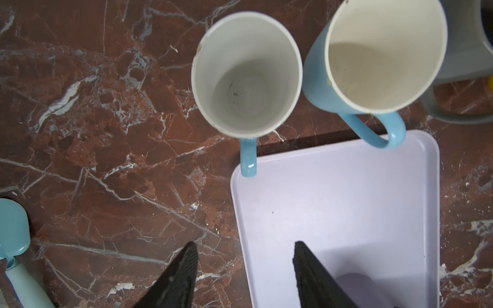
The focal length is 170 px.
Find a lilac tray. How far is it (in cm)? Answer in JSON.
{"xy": [348, 197], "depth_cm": 24.3}
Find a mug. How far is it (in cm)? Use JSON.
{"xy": [252, 99], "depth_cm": 22.7}
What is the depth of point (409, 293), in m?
0.264
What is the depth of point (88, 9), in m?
0.220
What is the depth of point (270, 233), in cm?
25.7
